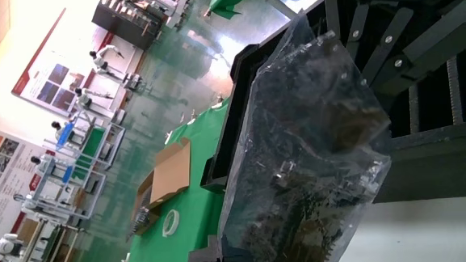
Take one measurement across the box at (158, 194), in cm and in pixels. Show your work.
Real span: about 44.1 cm
Opposite edges: (137, 234), (189, 140)
Span in the image = sqrt((189 - 137)^2 + (234 - 140)^2) = 107 px
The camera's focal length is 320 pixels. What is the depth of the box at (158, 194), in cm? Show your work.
Distance from the camera = focal length * real span / span in the image = 320 * 44.1 / 107 = 131.9 cm
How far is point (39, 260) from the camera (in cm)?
574.5
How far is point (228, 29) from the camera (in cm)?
390.8
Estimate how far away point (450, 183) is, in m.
0.367
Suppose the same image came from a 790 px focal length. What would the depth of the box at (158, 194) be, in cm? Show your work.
Distance from the camera = focal length * real span / span in the image = 790 * 44.1 / 107 = 325.6 cm
